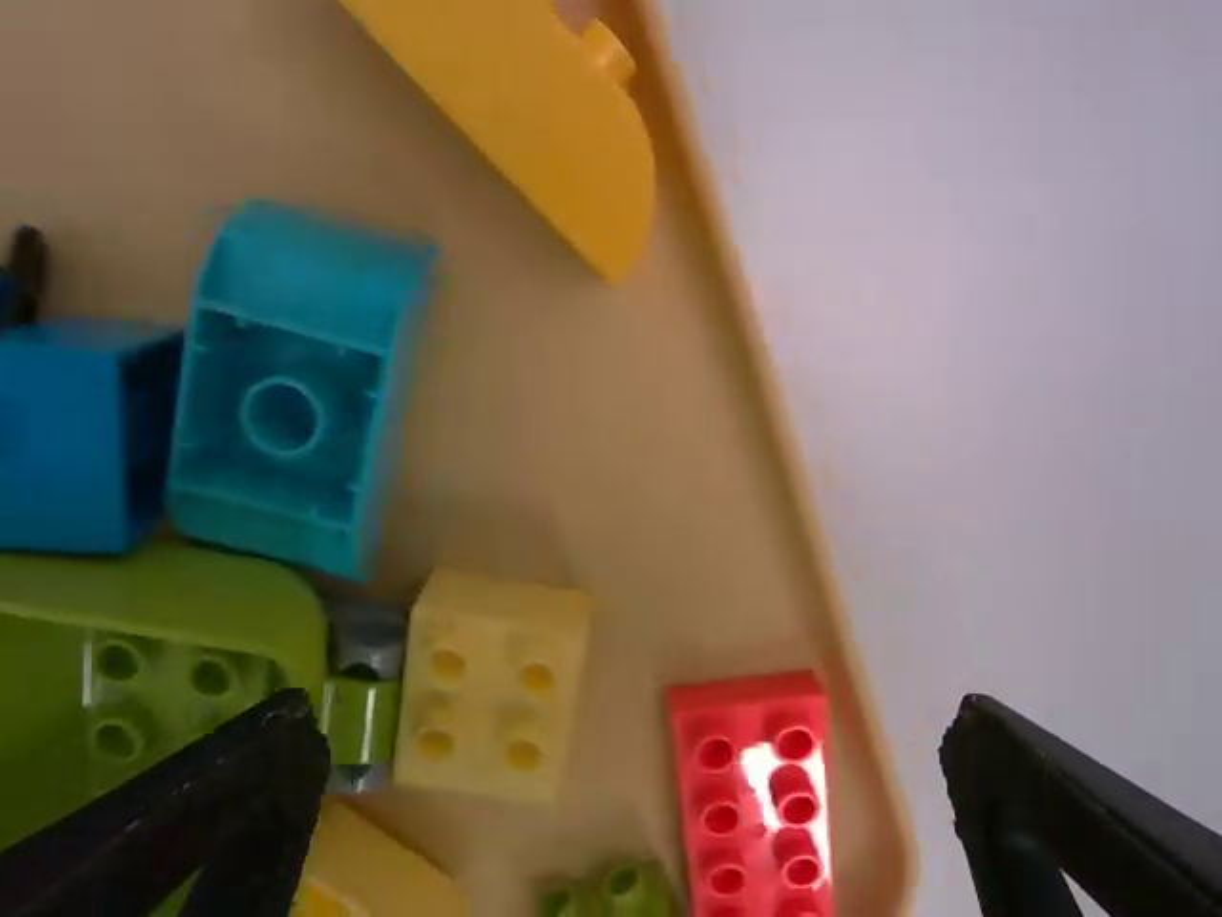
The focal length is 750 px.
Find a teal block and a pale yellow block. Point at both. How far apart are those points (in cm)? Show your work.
Teal block: at (296, 383), depth ≈ 11.9 cm
Pale yellow block: at (493, 684), depth ≈ 13.8 cm
Offset in the image plane ≈ 6.1 cm
Depth offset = 13.8 − 11.9 = 1.9 cm
Distance = √(offset in the image plane² + depth offset²) = √(6.1² + 1.9²) = 6.4 cm
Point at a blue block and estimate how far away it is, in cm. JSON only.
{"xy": [67, 436], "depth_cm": 11.0}
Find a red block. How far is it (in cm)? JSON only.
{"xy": [758, 788], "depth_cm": 15.8}
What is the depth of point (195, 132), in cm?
12.9
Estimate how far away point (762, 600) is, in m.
0.157
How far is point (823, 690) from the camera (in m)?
0.162
